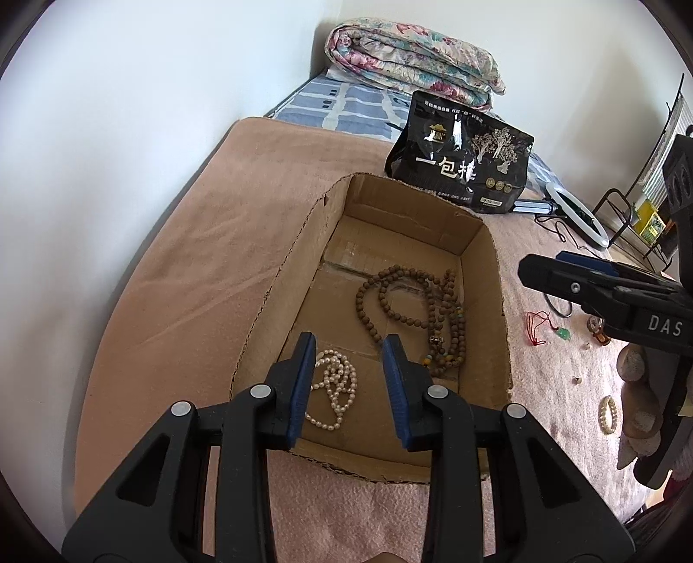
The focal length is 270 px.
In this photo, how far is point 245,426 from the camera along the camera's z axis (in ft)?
0.202

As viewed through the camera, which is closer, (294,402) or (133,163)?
(294,402)

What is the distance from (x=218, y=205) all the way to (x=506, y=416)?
0.332 meters

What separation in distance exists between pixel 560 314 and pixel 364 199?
0.319 meters

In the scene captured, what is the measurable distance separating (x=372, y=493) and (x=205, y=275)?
0.782 feet

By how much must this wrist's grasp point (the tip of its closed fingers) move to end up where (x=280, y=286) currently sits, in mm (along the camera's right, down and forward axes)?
(-46, -26, 48)

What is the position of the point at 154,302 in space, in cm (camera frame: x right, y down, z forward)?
(-17.9, 2.7, 20.0)

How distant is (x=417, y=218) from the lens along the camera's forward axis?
11.61 inches

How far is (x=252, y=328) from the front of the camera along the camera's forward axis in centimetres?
14.8

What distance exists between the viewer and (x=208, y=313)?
0.208 m

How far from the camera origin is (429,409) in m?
0.071

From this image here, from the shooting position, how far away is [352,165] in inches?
15.58

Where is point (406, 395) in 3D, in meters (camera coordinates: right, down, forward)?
(0.019, 0.039, 0.077)

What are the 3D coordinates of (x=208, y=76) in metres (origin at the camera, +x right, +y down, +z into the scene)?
(-0.201, -0.285, 0.268)

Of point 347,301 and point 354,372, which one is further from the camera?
point 347,301

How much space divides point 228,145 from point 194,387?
1.188 ft

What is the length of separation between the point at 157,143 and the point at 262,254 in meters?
0.194

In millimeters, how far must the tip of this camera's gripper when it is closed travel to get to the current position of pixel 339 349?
85

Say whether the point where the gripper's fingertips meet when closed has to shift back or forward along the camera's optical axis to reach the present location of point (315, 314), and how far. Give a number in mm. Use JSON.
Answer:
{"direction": "forward", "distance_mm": 98}

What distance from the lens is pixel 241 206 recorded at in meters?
0.298

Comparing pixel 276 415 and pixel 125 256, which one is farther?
pixel 125 256

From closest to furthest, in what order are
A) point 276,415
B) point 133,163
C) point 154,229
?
point 276,415 < point 133,163 < point 154,229

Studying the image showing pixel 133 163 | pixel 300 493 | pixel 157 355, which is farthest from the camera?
pixel 133 163

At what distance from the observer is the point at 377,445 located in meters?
0.169

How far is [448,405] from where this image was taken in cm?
6.9

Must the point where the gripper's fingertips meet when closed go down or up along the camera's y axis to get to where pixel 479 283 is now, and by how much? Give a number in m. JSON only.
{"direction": "up", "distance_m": 0.024}

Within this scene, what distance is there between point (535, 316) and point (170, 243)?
1.460ft
